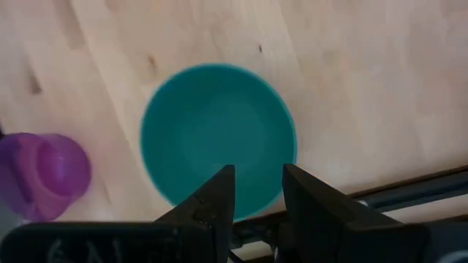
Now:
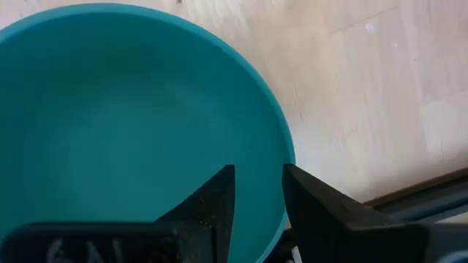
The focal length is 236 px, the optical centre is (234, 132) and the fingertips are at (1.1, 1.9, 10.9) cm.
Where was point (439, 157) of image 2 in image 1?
[433, 160]
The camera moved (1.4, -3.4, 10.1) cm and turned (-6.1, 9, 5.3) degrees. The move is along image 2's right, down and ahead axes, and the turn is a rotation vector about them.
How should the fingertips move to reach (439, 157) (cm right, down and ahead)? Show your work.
Match in image 1: (433, 160)
Lens distortion: small
With the camera's turn undone = (433, 160) rotated by (6.1, -9, -5.3) degrees = (377, 118)
Disparity in x = 377 - 439 = -62 px
Pixels from centre = 377 - 234 = 143 px
Depth = (focal length * move right - pixels from centre * move ahead) / disparity = (236 * 1.4 - 143 * 10.1) / (-62) = (330.4 - 1444.3) / (-62) = -1113.9 / (-62) = 18.0 cm
Right of the camera ~ 15.8 cm
Down from the camera ~ 1.9 cm
From the fingertips = (right, down, depth) - fingertips = (15.8, 1.9, 18.0) - (1.1, 1.9, 10.9) = (14.7, 0.0, 7.1) cm
Between the fingers? no
